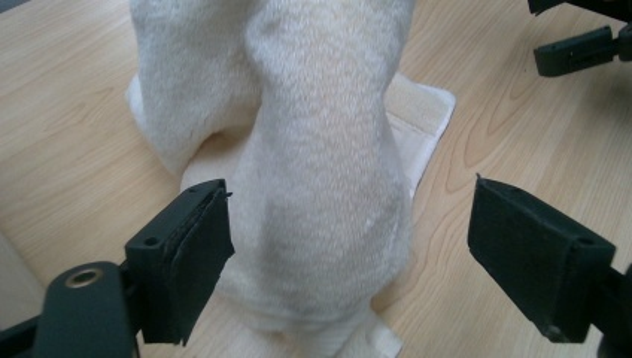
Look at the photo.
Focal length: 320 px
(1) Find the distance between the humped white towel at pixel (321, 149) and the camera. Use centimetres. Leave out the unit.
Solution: 11.3
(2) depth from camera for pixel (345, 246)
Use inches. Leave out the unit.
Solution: 4.7
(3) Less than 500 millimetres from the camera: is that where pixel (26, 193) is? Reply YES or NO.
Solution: YES
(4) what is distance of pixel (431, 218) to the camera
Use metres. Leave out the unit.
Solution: 0.216
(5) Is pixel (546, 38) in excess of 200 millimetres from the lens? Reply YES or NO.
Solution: YES
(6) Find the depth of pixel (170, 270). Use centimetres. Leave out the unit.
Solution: 6.6
